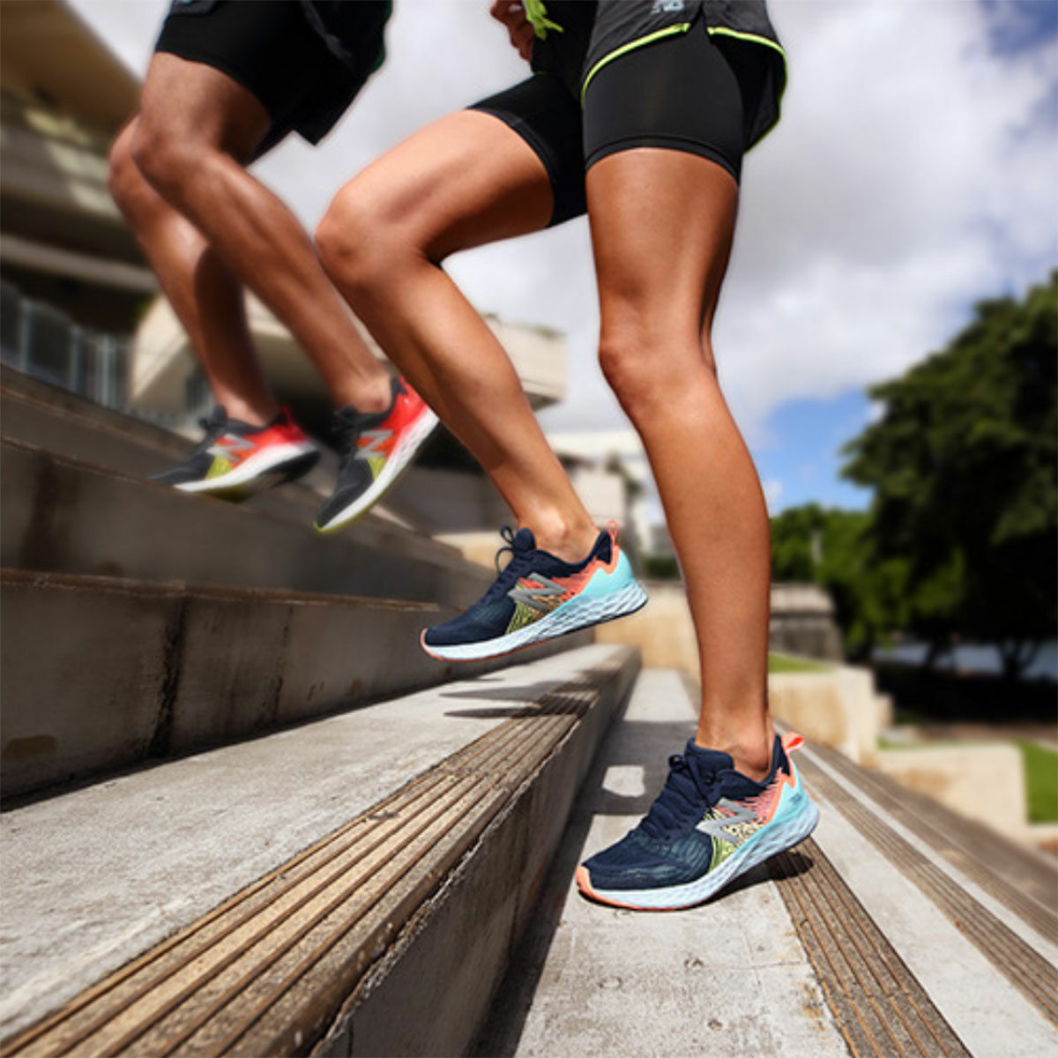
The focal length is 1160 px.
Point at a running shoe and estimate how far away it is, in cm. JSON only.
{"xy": [702, 830], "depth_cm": 118.8}
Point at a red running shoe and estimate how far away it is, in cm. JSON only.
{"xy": [242, 456], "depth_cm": 180.4}
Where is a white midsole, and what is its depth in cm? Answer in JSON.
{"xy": [549, 625], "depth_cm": 142.7}
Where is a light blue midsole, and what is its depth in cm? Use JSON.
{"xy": [735, 863], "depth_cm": 119.5}
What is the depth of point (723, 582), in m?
1.220
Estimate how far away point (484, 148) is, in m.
1.409
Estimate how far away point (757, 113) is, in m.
1.319
